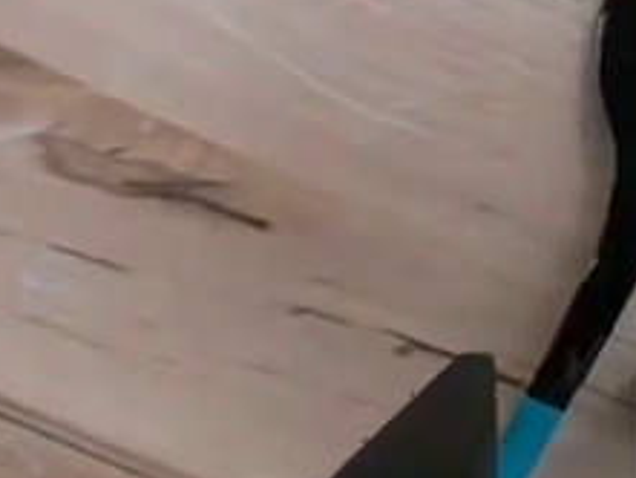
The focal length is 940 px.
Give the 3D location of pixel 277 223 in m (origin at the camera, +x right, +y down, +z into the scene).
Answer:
(-0.003, -0.002, 0.092)

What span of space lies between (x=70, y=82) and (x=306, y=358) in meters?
0.035

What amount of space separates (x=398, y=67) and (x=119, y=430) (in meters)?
0.050

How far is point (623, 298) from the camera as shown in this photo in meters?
0.085

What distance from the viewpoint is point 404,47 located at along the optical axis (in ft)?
0.273

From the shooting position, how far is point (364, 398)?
9.6 centimetres

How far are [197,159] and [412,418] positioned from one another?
0.032 meters

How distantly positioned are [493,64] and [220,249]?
0.107ft

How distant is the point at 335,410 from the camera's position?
0.097m

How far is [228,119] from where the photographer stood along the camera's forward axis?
0.090 meters

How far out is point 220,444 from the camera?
10.2cm

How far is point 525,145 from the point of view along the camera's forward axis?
0.083 meters

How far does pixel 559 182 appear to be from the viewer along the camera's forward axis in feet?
0.272

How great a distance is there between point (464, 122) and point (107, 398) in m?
0.049

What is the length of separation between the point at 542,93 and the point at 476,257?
0.055 feet

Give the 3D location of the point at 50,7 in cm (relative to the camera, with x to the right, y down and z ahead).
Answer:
(-2.4, -2.2, 9.2)

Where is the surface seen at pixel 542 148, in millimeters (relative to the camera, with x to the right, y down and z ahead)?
(20, -8, 82)

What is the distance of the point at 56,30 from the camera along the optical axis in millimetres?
92

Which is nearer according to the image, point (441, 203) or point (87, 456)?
point (441, 203)
